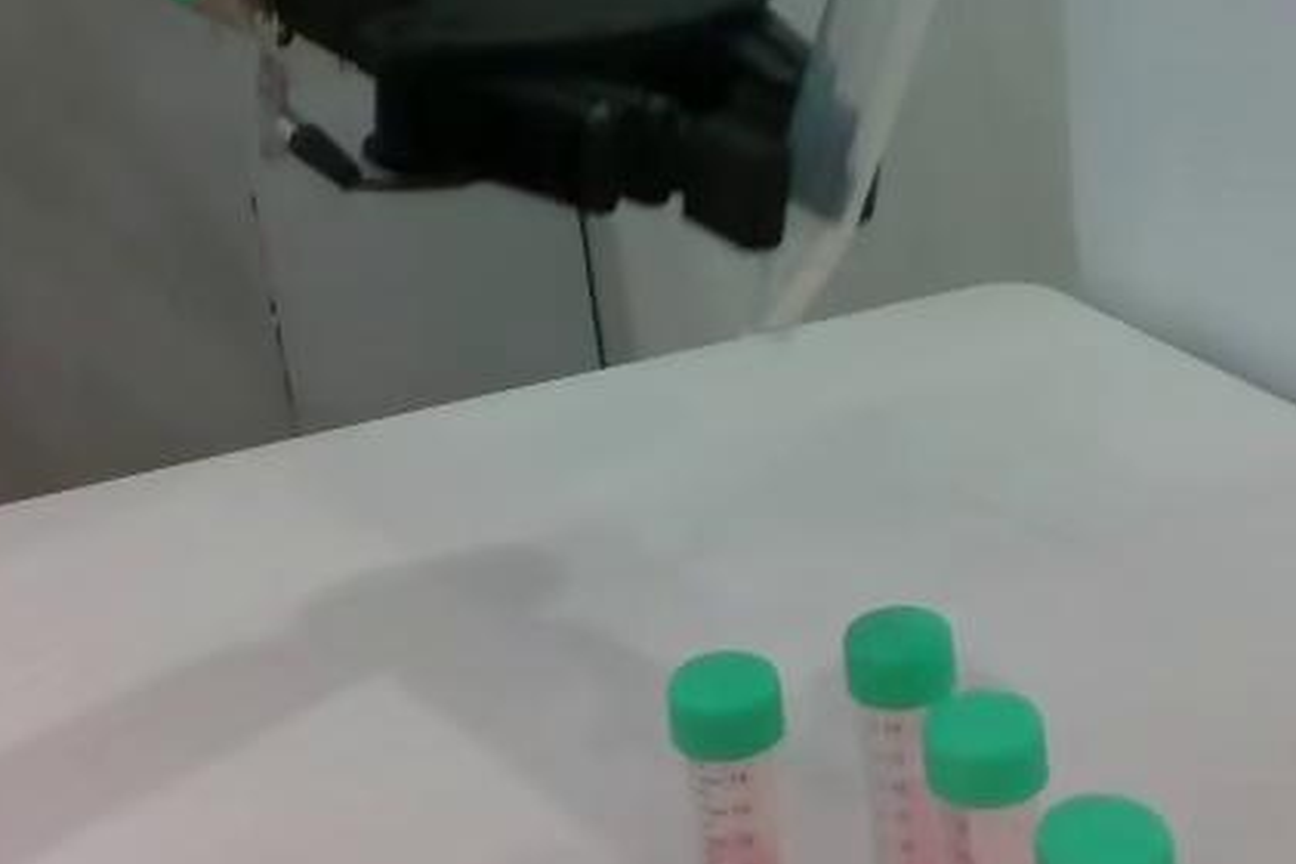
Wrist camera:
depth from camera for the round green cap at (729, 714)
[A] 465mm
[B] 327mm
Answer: B
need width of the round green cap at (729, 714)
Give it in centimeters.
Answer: 2.0cm
